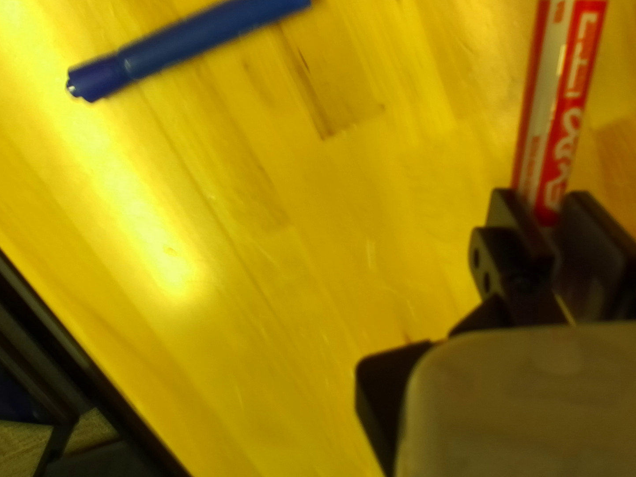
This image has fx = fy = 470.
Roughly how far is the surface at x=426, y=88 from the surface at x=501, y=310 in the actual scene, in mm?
About 168mm
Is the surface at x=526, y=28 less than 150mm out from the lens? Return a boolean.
False
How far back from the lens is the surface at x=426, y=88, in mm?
About 244mm
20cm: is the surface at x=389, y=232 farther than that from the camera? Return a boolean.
True
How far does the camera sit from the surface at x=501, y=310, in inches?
About 4in
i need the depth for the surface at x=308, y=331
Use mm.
About 299mm
